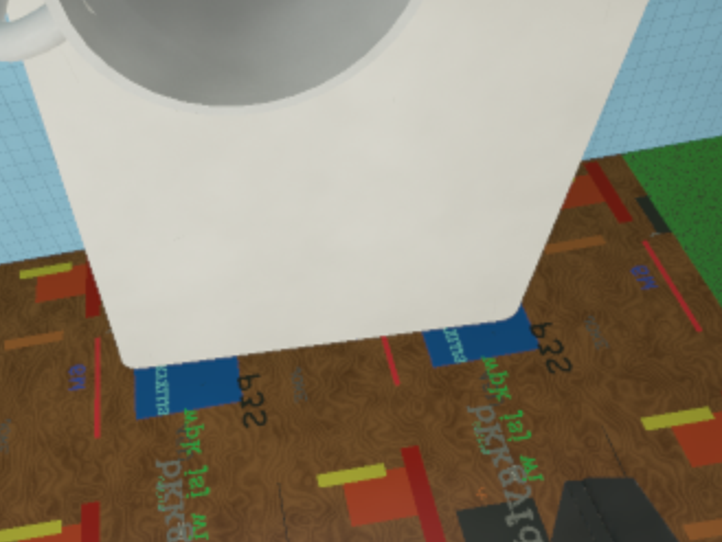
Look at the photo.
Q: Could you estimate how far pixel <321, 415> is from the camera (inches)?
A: Approximately 25.5 inches.
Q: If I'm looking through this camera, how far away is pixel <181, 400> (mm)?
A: Approximately 655 millimeters.
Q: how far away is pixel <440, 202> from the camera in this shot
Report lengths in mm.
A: Approximately 389 millimeters.
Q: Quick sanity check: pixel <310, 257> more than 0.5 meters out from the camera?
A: No.
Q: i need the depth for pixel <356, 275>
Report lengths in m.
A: Approximately 0.425 meters.
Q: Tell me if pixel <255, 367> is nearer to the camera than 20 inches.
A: No.
